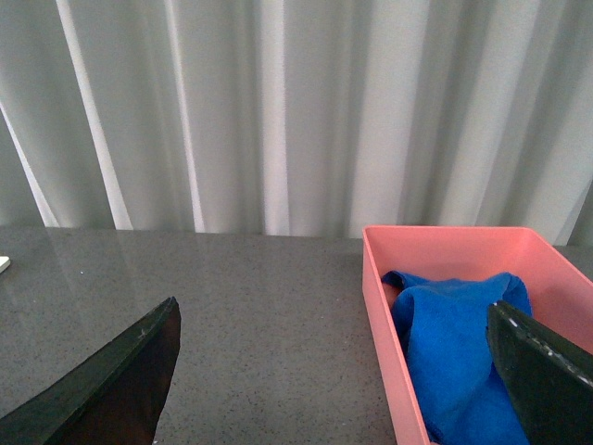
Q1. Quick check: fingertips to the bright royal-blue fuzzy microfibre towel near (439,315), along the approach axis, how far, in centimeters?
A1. roughly 18.7 centimeters

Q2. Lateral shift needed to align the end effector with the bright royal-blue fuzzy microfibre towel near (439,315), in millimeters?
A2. 128 millimeters right

